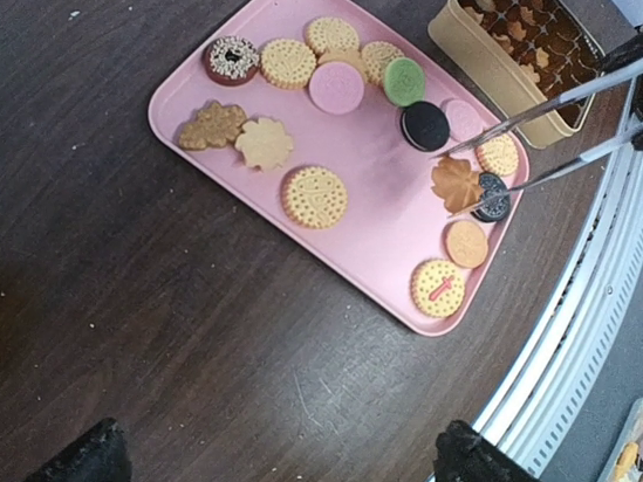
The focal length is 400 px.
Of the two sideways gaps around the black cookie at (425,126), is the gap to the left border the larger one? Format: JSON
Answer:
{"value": "yes"}
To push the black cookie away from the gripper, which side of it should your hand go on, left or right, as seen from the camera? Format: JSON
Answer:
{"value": "left"}
